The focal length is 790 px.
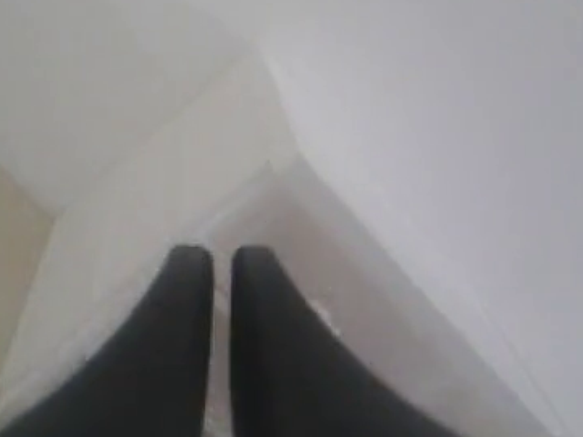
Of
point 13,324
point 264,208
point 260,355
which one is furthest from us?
point 13,324

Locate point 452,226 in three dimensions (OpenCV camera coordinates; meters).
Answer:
(0.121, 0.005, 0.616)

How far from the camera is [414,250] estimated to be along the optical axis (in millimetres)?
524

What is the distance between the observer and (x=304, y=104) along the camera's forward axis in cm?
54.3

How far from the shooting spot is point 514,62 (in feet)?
1.829

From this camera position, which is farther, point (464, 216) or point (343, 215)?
point (464, 216)

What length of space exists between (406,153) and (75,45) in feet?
0.835

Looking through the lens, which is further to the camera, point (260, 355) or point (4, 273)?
point (4, 273)

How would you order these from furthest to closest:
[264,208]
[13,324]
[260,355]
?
[13,324] > [264,208] > [260,355]

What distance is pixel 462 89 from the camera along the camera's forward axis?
56.7 cm

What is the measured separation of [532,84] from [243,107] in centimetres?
21.4

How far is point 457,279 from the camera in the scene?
62.8cm

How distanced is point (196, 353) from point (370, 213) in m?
0.379

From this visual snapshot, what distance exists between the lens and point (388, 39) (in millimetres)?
551

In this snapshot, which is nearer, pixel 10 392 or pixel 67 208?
pixel 10 392

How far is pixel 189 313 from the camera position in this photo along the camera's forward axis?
0.093m

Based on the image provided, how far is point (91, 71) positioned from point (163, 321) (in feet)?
1.666

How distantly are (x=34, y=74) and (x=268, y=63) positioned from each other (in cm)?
18.0

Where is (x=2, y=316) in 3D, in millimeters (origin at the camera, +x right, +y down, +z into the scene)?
(-186, 63, 514)

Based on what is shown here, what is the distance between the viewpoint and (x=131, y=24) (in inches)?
21.63

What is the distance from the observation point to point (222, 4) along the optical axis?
0.541 meters

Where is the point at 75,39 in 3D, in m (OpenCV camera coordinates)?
(-0.156, -0.129, 0.555)
